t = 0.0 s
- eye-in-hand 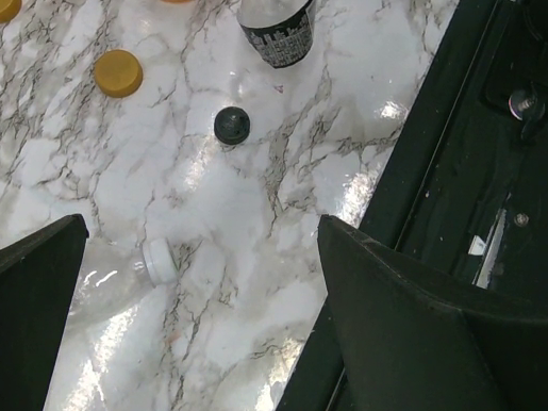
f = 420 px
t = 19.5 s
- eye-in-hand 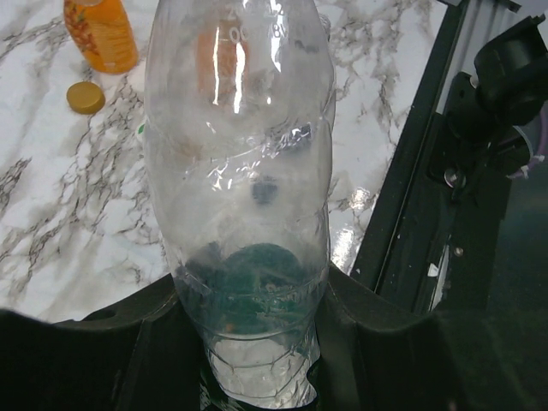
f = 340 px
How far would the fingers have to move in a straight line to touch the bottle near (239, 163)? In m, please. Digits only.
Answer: 0.079
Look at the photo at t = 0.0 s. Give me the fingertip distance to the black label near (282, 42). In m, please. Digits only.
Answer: 0.194
